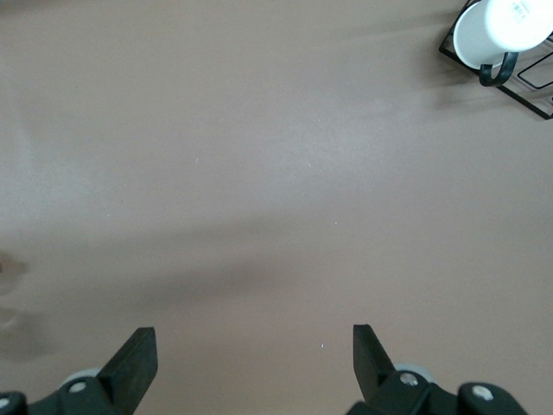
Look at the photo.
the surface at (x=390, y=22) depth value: 56 cm
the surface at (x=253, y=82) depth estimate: 57 cm
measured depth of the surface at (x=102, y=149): 59 cm
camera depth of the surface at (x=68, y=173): 59 cm
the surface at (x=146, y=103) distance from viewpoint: 58 cm
